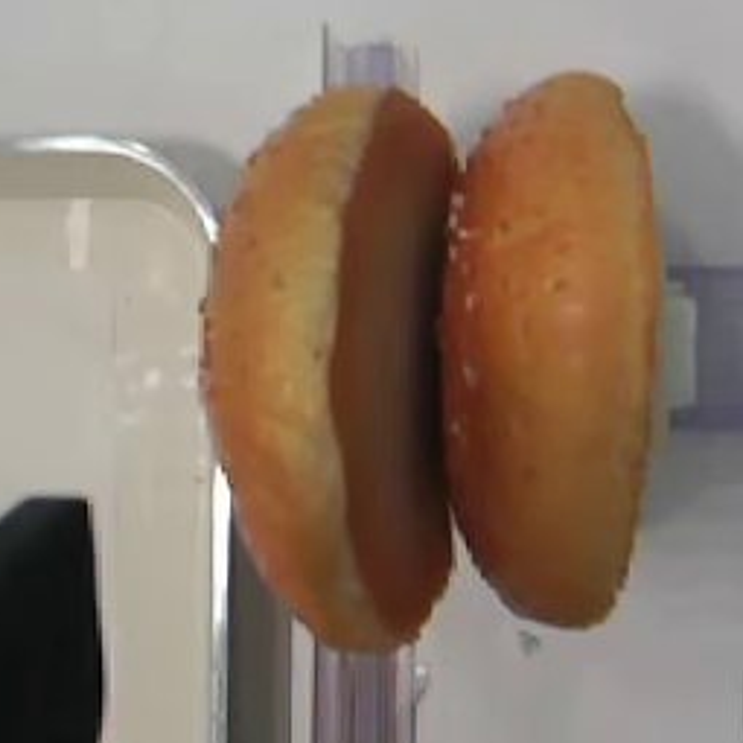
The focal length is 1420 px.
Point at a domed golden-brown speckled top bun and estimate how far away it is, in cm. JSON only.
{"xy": [319, 356], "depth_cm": 19.7}
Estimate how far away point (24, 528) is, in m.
0.110
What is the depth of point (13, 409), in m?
0.320
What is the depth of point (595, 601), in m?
0.219
